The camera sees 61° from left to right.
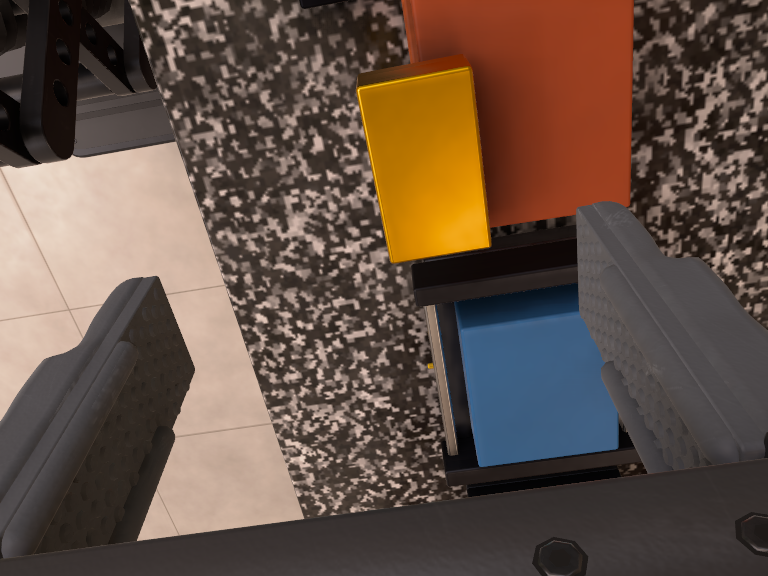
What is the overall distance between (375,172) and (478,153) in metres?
0.046

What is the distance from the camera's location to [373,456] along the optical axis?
49.9 centimetres

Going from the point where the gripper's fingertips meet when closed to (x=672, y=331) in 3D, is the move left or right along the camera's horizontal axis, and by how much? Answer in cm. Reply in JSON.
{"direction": "right", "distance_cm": 4.7}

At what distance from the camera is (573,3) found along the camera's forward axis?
28.3 cm

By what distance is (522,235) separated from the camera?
1.316ft

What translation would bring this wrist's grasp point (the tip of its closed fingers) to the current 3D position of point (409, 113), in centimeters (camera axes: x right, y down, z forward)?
(1.3, -7.5, 12.1)

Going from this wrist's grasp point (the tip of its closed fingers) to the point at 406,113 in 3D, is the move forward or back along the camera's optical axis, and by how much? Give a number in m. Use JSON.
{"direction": "forward", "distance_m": 0.121}

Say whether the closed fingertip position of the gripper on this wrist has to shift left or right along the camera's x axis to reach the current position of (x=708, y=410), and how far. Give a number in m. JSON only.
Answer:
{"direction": "right", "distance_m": 0.045}

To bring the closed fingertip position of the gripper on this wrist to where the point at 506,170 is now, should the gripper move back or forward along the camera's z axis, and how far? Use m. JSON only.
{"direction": "forward", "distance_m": 0.168}

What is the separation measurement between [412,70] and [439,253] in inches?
3.29

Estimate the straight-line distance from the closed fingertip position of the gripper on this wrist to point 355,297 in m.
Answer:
0.275

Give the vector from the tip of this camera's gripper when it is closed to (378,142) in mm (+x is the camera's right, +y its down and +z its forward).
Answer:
(0, -64, 128)

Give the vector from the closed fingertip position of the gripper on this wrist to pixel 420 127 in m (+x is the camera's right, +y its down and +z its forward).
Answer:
(0.018, -0.070, 0.124)

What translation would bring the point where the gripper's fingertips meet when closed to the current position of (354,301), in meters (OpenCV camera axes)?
(-0.017, 0.008, 0.276)

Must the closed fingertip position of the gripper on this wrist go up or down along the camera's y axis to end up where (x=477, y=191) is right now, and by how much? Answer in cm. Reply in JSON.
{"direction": "up", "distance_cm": 4.5}

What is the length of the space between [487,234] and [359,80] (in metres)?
0.090

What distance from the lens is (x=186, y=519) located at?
1.868 m

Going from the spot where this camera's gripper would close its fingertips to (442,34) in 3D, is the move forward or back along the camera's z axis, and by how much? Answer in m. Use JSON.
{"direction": "forward", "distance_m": 0.137}

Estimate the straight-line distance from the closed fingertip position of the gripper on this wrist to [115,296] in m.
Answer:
0.057

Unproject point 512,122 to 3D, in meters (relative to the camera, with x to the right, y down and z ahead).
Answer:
(0.061, -0.079, 0.310)
